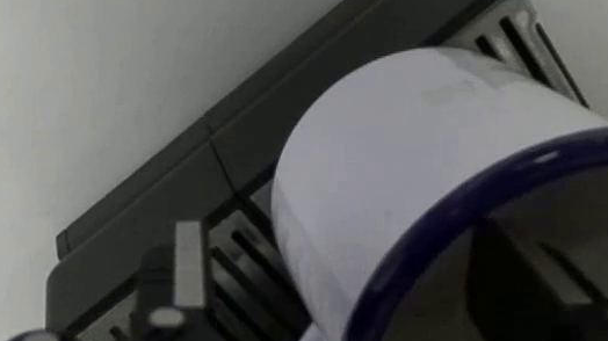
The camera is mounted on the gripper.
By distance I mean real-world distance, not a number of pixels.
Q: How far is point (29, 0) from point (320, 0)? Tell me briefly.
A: approx 4 inches
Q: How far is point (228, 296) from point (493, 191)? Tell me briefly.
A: approx 4 inches
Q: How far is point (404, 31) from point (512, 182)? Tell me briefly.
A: approx 4 inches
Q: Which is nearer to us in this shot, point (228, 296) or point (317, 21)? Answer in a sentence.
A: Point (228, 296) is in front.
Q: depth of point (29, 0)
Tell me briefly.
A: Roughly 10 inches.
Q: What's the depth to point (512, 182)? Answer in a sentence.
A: That's 6 inches.
